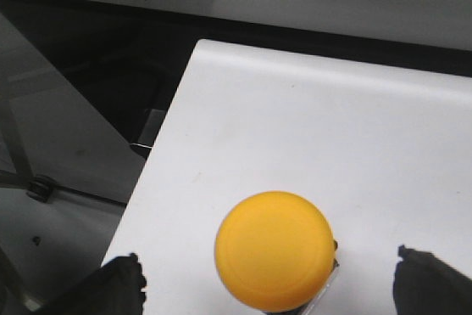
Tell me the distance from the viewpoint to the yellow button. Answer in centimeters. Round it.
13
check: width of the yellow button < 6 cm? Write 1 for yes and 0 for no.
1
